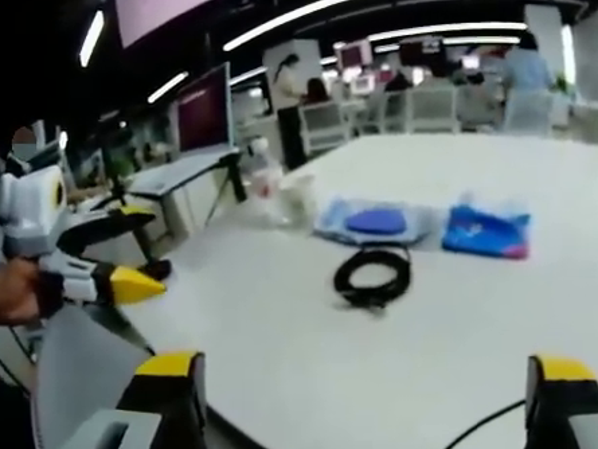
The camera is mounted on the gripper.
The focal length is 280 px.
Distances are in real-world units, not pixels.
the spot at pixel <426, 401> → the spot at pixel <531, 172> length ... 630 millimeters.
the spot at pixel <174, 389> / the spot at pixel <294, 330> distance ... 257 millimeters.
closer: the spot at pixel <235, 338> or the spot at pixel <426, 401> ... The spot at pixel <426, 401>.
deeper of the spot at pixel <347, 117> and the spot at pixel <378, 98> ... The spot at pixel <347, 117>.
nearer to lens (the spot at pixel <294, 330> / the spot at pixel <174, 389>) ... The spot at pixel <174, 389>.
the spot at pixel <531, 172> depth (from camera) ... 519 millimeters.
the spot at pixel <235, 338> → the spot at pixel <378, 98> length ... 2878 millimeters.
